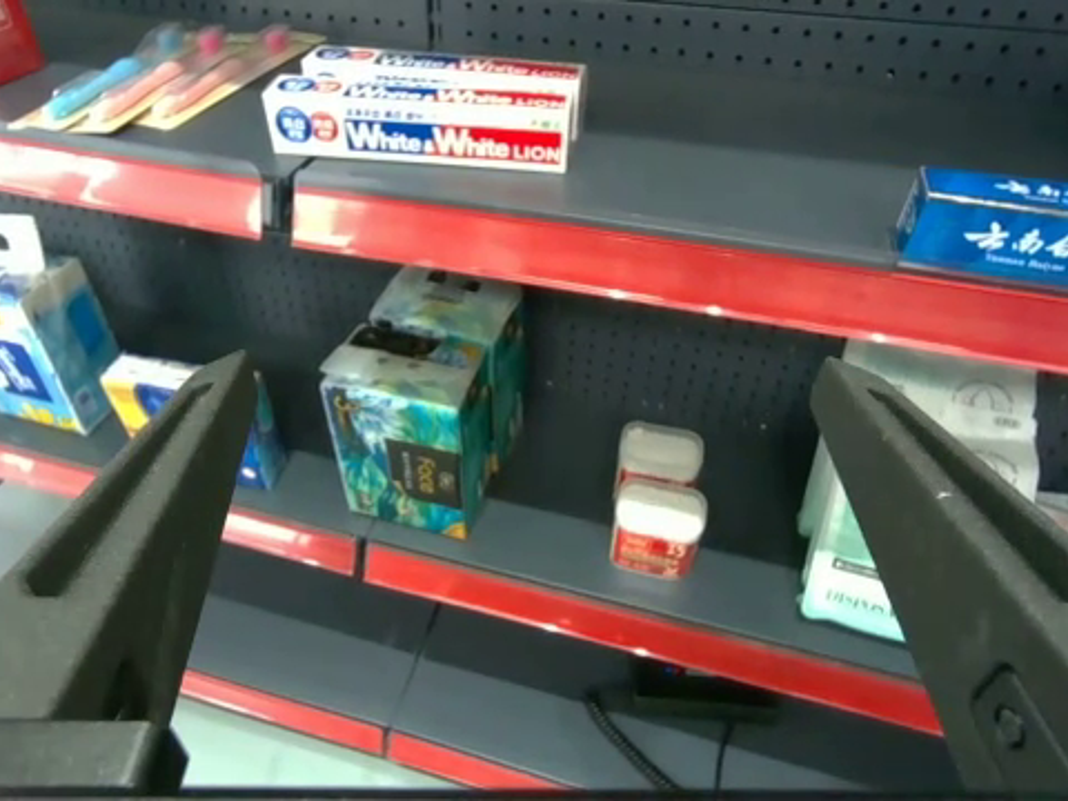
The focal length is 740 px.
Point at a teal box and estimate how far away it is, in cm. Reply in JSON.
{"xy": [421, 401], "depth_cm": 61.9}
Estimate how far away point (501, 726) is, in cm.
92.5
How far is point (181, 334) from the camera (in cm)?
95.6
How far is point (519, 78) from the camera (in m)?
0.50
